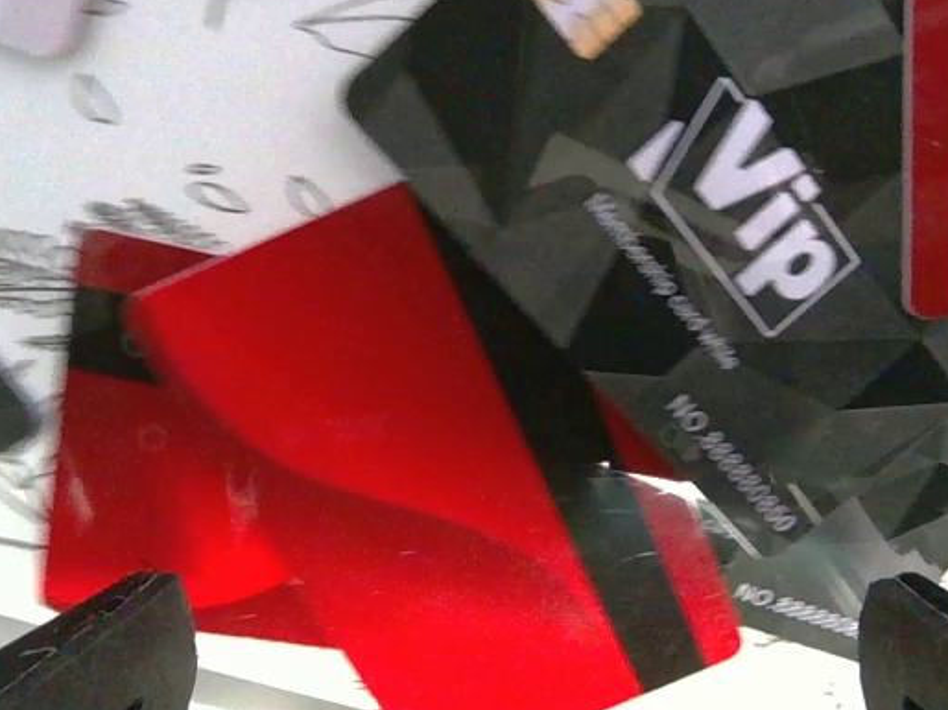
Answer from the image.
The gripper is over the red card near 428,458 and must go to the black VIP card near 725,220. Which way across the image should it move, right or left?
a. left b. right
b. right
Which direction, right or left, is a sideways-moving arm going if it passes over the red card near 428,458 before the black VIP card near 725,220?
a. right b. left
a. right
